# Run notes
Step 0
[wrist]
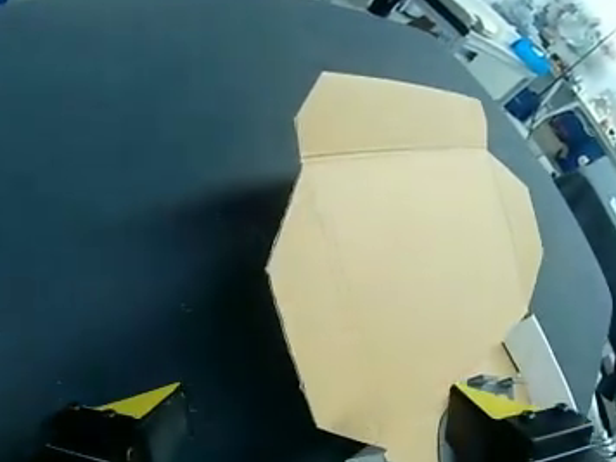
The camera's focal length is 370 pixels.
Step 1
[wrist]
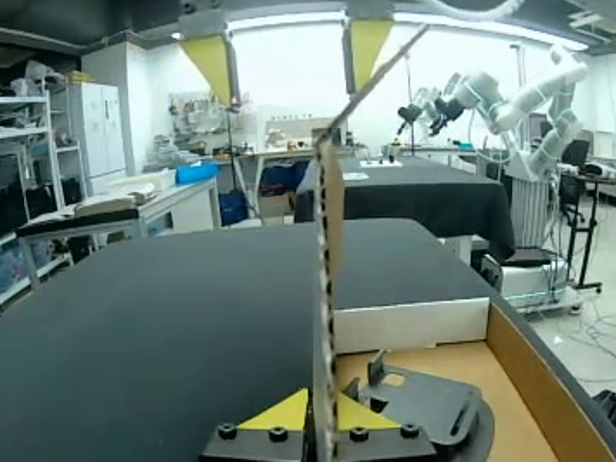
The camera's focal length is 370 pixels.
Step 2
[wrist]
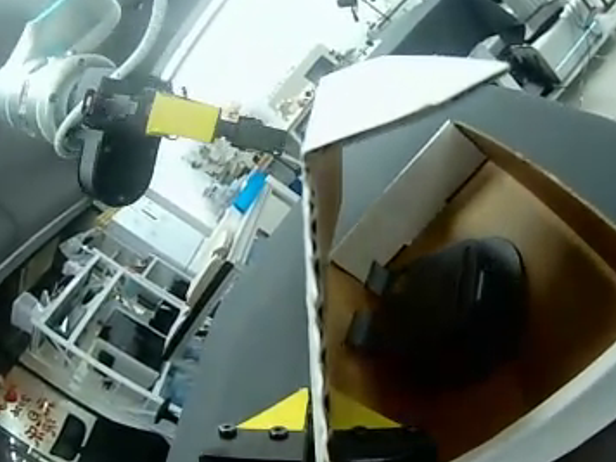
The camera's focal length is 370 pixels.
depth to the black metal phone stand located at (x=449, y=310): 161 millimetres
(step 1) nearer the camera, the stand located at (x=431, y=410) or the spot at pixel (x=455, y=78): the stand located at (x=431, y=410)
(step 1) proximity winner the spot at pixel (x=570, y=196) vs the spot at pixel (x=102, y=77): the spot at pixel (x=570, y=196)
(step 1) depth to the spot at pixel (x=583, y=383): 1074 millimetres
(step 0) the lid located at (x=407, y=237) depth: 181 millimetres
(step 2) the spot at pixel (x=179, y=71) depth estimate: 4345 millimetres
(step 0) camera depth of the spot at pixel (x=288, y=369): 191 millimetres
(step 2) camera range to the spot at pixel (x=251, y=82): 4363 millimetres
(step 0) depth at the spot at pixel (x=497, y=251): 239 millimetres
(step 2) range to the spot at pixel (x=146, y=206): 4293 millimetres
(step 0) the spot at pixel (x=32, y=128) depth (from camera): 189 millimetres
